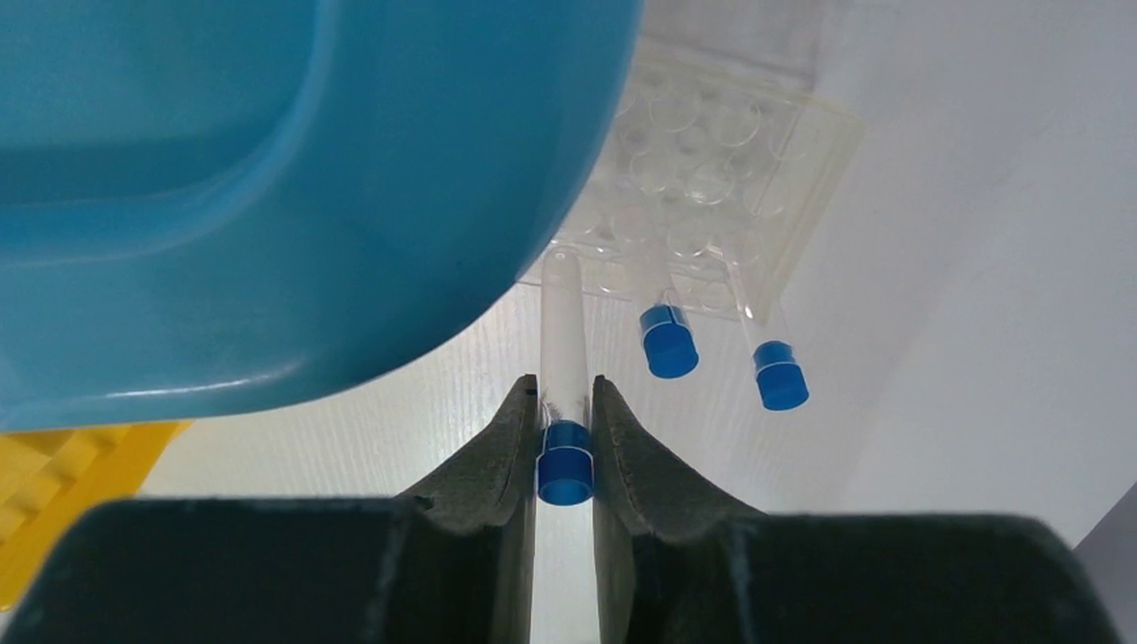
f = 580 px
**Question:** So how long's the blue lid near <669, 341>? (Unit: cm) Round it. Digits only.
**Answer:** 2

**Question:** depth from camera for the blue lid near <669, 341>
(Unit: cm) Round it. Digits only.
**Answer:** 14

